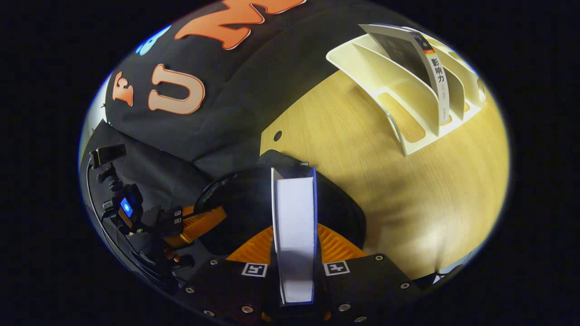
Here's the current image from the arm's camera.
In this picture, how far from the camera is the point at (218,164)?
Roughly 88.8 centimetres
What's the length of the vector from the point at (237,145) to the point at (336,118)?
Roughly 63.7 centimetres
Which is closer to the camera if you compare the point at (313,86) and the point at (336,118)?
The point at (336,118)
